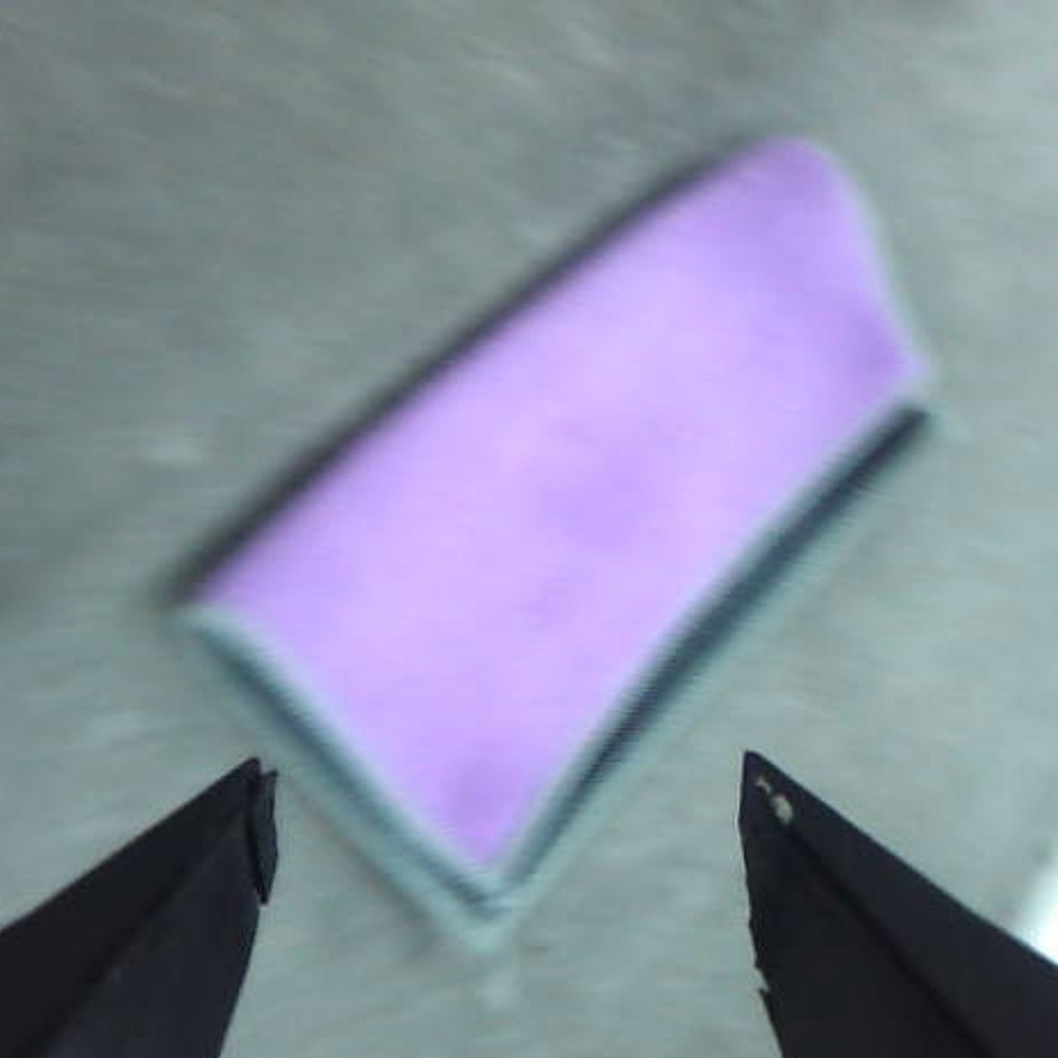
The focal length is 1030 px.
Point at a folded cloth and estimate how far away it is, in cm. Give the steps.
Location: (565, 547)
Edges: (443, 352), (726, 635)
Apparent size = √((726 − 443)² + (635 − 352)²) = 400 px
Physical size ≈ 12.4 cm
Distance from the camera = focal length × physical size / apparent size = 1030 × 12.4 / 400 = 31.9 cm
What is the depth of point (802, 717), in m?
0.35
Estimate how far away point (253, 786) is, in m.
0.12
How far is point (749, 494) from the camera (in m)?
0.33
